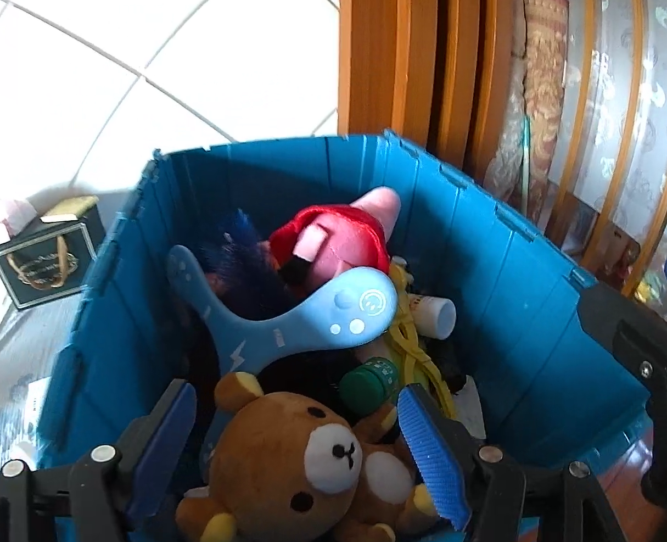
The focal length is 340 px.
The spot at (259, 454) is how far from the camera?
188 millimetres
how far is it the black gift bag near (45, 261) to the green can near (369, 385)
709 millimetres
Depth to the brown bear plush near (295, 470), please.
184 millimetres
